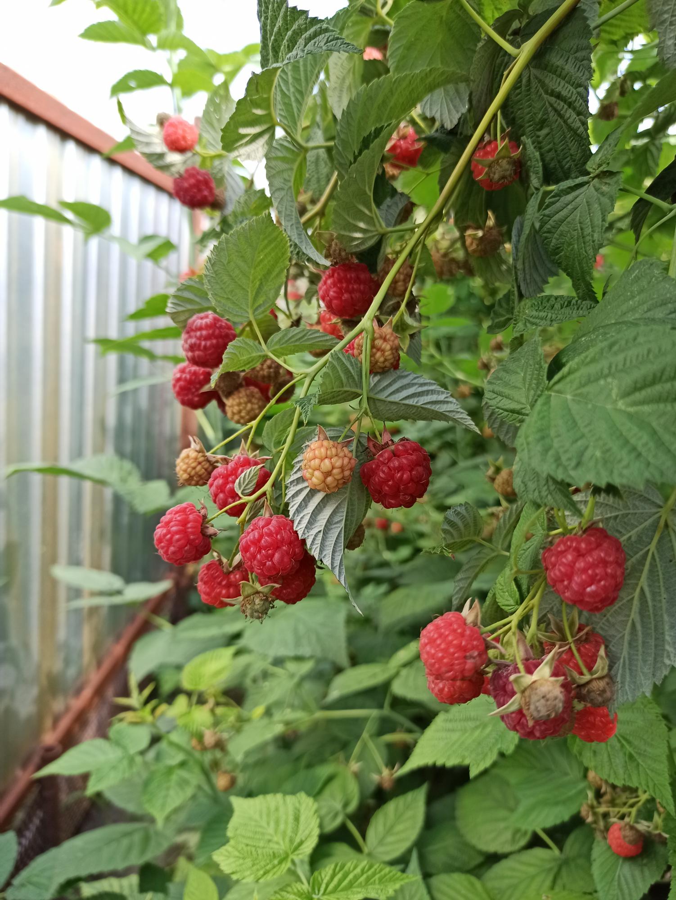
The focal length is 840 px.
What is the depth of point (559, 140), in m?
0.271
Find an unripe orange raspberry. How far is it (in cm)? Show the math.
Pixel: (327, 463)
Endpoints: (320, 425), (328, 493)
Apparent size = √((328 - 320)² + (493 - 425)²) = 68 px
Physical size ≈ 1.9 cm
Depth = focal length · physical size / apparent size = 840 · 1.9 / 68 = 23.5 cm
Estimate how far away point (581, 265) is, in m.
0.254
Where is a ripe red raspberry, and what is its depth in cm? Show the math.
Pixel: (586, 569)
Endpoints: (553, 544), (618, 593)
Apparent size = √((618 - 553)² + (593 - 544)²) = 81 px
Physical size ≈ 2.1 cm
Depth = focal length · physical size / apparent size = 840 · 2.1 / 81 = 21.8 cm
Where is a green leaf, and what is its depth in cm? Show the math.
Pixel: (327, 512)
Endpoints: (340, 353), (353, 602)
Apparent size = √((353 - 340)² + (602 - 353)²) = 249 px
Physical size ≈ 7.1 cm
Depth = focal length · physical size / apparent size = 840 · 7.1 / 249 = 24.0 cm
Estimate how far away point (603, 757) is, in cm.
33.1
